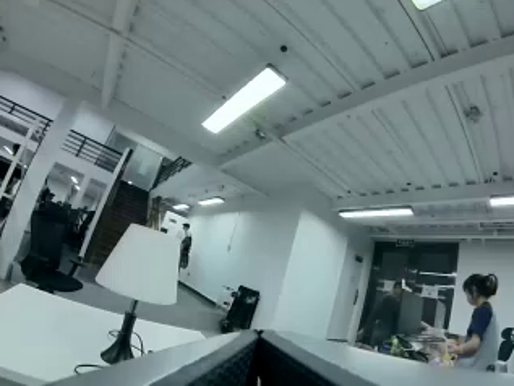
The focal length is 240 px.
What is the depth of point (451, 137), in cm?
204.5
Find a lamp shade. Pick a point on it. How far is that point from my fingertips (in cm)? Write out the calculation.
Where the fingertips would meet: pixel (271, 326), depth ≈ 11.0 cm
Lamp shade: pixel (140, 270), depth ≈ 54.6 cm
Ahead = object depth - fingertip depth = 54.6 - 11.0 = 43.6 cm
Right of the fingertips ≈ -28.2 cm
Down from the fingertips ≈ 8.0 cm
Distance = sqrt(ahead^2 + right^2 + down^2) = sqrt(43.6^2 + (-28.2)^2 + 8.0^2) = 52.5 cm
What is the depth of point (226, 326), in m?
3.946
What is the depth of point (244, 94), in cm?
190.7
